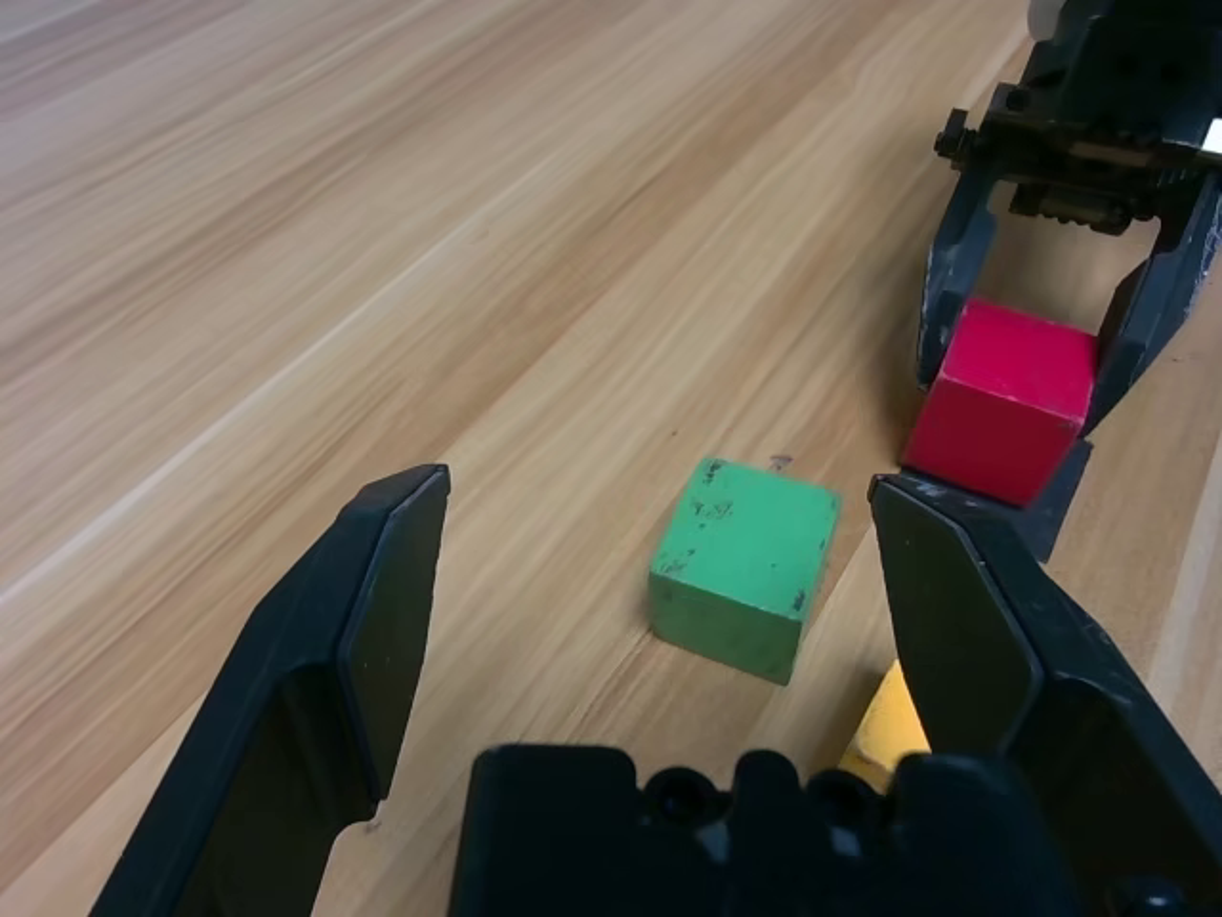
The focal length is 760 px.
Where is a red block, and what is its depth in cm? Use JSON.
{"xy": [1007, 402], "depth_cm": 20.8}
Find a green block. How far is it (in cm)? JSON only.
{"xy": [736, 572], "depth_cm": 18.7}
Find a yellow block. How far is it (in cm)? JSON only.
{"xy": [888, 734], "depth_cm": 15.9}
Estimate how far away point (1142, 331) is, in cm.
20.8
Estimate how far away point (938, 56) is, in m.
0.420
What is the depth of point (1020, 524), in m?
0.229
